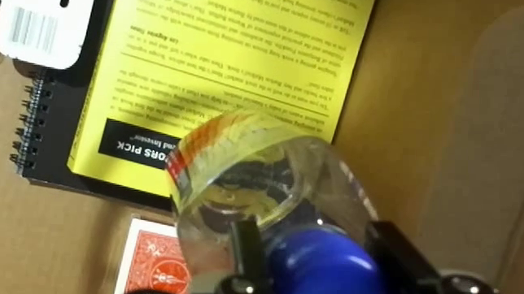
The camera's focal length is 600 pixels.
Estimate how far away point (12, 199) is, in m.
0.358
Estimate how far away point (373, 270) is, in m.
0.150
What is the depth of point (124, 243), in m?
0.369
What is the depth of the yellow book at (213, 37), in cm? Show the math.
Real span: about 13.9 cm
Endpoints: (112, 7), (351, 78)
Span in pixels = sqrt((351 - 112)^2 + (78 - 7)^2) = 249 px
Distance = focal length * real span / span in pixels = 600 * 13.9 / 249 = 33.5 cm
